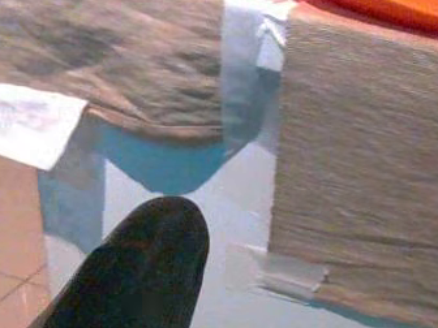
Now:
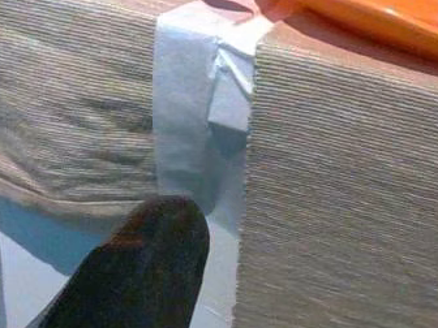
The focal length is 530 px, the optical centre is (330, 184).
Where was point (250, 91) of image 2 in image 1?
[283, 44]
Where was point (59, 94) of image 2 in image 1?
[161, 50]
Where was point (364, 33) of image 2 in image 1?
[359, 7]
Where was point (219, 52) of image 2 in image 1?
[264, 20]
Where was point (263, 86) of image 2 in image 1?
[292, 40]
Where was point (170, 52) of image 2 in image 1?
[232, 20]
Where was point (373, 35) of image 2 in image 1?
[364, 8]
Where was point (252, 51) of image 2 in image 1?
[284, 18]
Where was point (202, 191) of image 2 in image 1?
[250, 117]
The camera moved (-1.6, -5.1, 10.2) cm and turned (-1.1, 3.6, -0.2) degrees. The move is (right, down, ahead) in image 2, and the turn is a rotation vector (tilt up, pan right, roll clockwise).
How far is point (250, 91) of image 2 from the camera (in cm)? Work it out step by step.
Same point in image 1: (283, 44)
Lens distortion: small
Corrected for the turn = (283, 44) rotated by (1.1, -3.6, 0.2) degrees = (249, 32)
Disparity in y = 32 - 91 = -59 px
Pixels from centre = 32 - 184 = -152 px
Depth = (focal length · move down - pixels from centre · move ahead) / disparity = (530 · (-5.1) - (-152) · 10.2) / (-59) = (-2703 - (-1550.4)) / (-59) = -1152.6 / (-59) = 19.5 cm
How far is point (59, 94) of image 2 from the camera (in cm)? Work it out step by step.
Same point in image 1: (161, 50)
Lens distortion: small
Corrected for the turn = (161, 50) rotated by (1.1, -3.6, 0.2) degrees = (123, 35)
Disparity in x = 123 - 59 = 64 px
Pixels from centre = 123 - 330 = -207 px
Depth = (focal length · move right - pixels from centre · move ahead) / disparity = (530 · (-1.6) - (-207) · 10.2) / 64 = (-848 - (-2111.4)) / 64 = 1263.4 / 64 = 19.7 cm
